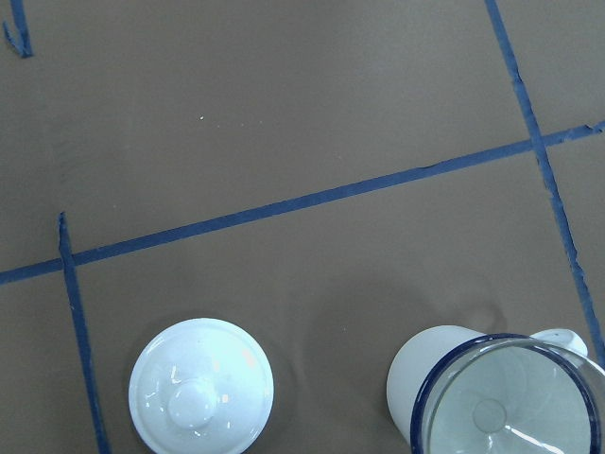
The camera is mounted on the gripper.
Question: the camera and the spot at (x=168, y=264) more than 5.8 inches apart? Return a boolean.
Answer: true

Question: distance camera the spot at (x=402, y=363)
Answer: approximately 13.1 inches

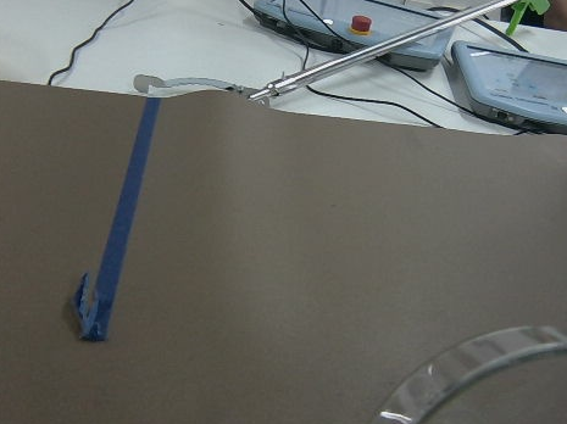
Question: the camera and the spot at (x=78, y=95) more than 7.4 inches apart? Return a boolean.
Answer: true

Question: distance camera the spot at (x=361, y=383)
Answer: approximately 10.0 inches

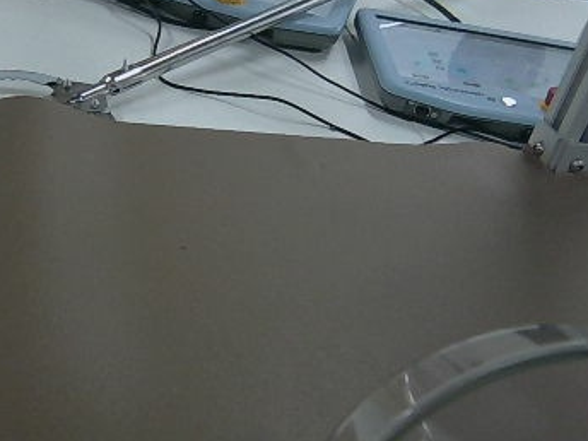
Question: the camera and the spot at (x=546, y=26) more than 24 inches apart? Return a boolean.
Answer: true

Question: distance camera the spot at (x=580, y=146)
Answer: approximately 20.5 inches

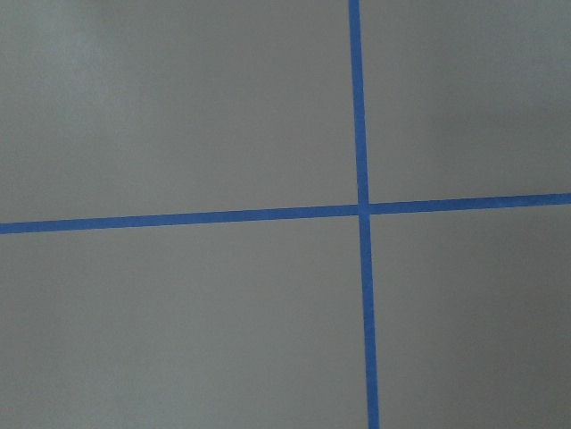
Question: the camera and the spot at (x=61, y=234) more than 7 inches apart? Return a boolean.
Answer: true

Question: distance camera the spot at (x=459, y=299)
Answer: approximately 14.8 inches

